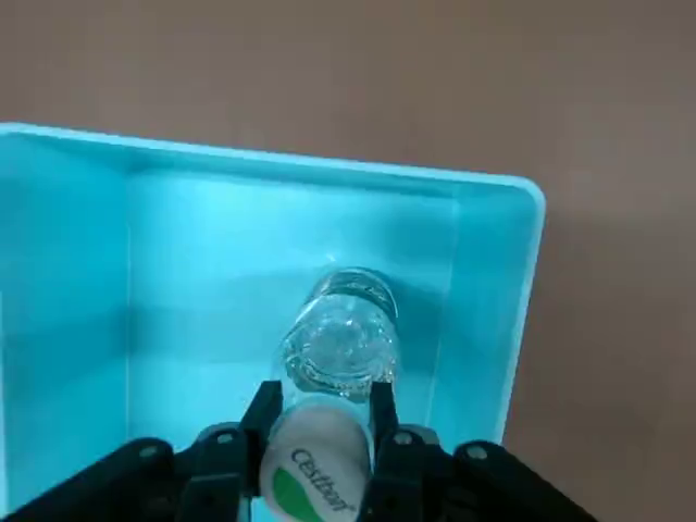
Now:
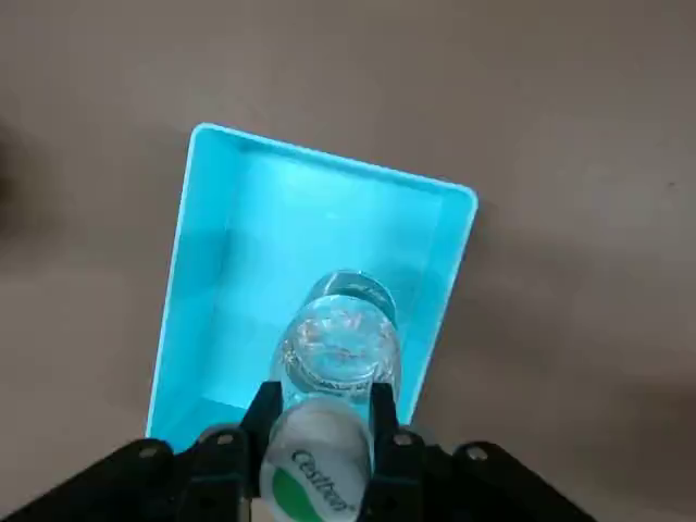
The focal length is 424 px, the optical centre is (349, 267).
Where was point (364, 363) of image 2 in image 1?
moved
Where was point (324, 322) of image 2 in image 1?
moved
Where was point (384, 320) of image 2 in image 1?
moved
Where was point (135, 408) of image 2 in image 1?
out of view
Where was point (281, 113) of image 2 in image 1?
[185, 105]
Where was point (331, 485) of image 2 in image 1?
moved
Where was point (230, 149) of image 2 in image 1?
[101, 172]
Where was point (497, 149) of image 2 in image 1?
[537, 115]
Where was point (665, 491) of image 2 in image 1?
out of view
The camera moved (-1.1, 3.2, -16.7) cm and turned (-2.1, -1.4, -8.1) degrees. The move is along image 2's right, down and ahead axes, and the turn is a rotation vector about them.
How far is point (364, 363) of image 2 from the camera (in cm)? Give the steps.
Same point in image 1: it moved, so can't triangulate
Depth by eye ≈ 17.1 cm
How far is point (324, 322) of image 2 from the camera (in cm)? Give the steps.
Same point in image 1: it moved, so can't triangulate
Depth by eye ≈ 19.1 cm
